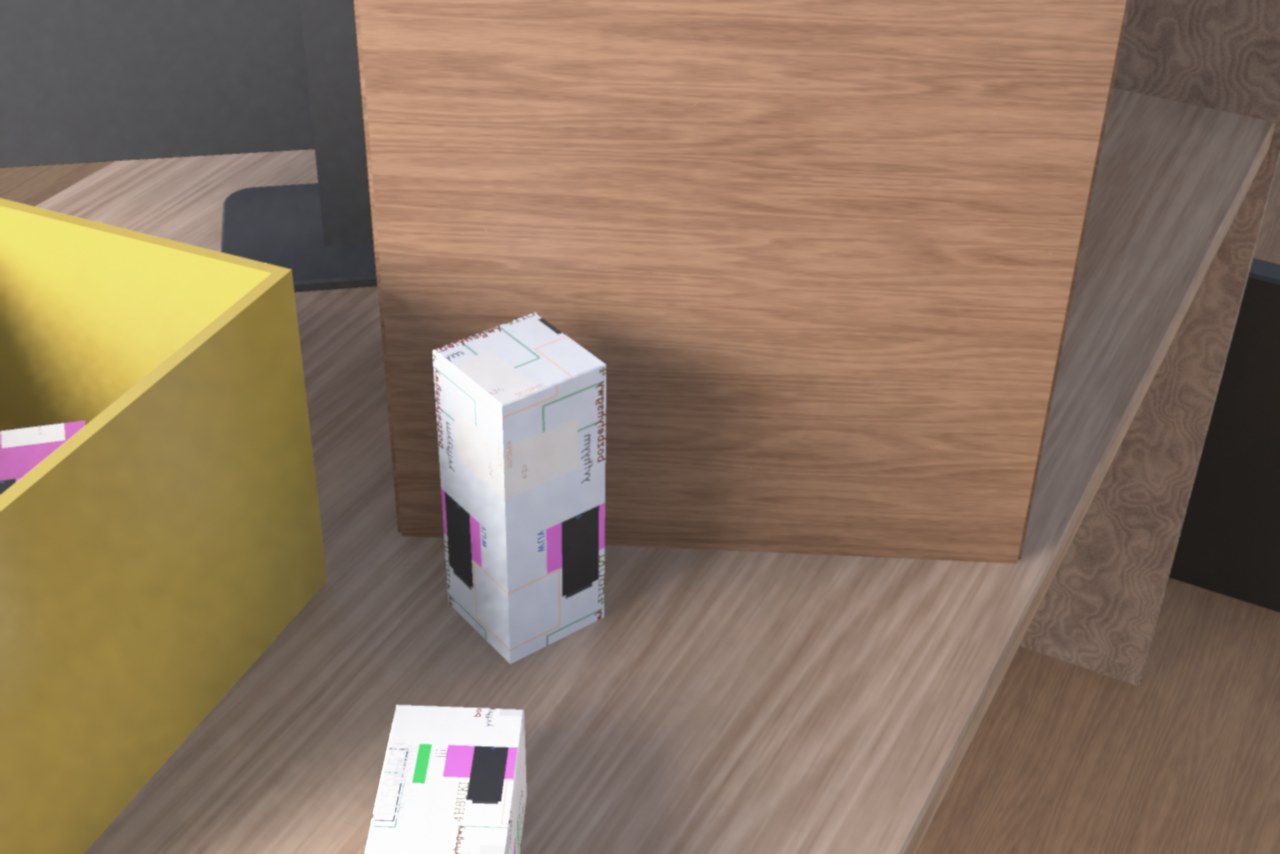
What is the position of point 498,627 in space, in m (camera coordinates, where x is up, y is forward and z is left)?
(-0.116, 0.967, 0.082)

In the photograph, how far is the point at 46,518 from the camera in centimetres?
75.9

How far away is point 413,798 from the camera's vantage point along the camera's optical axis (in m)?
0.80

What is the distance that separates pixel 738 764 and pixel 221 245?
2.220 feet

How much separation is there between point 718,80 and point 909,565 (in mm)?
346

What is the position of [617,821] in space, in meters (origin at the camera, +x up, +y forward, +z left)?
(-0.207, 0.877, 0.012)

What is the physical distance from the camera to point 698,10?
0.86m

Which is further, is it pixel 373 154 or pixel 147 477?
pixel 373 154

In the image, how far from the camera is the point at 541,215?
3.047 feet

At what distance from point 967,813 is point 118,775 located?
120.5cm

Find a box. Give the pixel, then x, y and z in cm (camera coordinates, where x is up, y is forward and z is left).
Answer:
(522,483), at (-3.1, 90.4, 6.4)

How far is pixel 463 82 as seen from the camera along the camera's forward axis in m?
0.89

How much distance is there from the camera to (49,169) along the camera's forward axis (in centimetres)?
309.3

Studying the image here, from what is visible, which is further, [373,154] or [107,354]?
[107,354]

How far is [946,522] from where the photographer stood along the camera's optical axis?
1.04 m

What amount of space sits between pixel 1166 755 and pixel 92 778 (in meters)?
1.42

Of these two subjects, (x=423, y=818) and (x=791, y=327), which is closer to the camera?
(x=423, y=818)

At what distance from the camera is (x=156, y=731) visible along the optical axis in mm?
889
